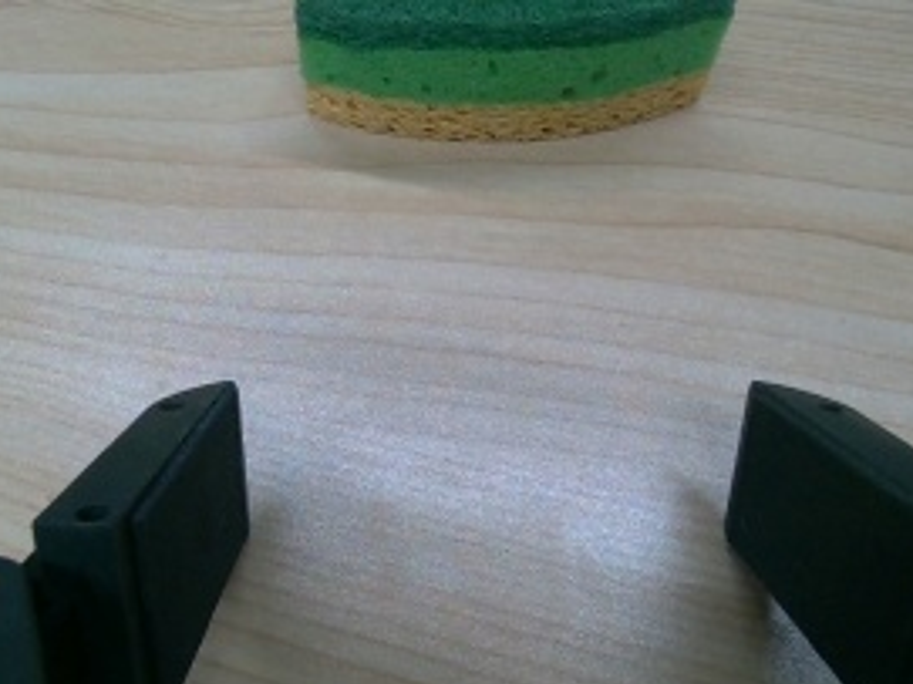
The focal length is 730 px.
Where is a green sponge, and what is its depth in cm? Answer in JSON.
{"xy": [429, 69], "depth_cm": 12.9}
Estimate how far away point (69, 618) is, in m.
0.064
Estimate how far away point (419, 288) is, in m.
0.129
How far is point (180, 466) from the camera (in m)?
0.074
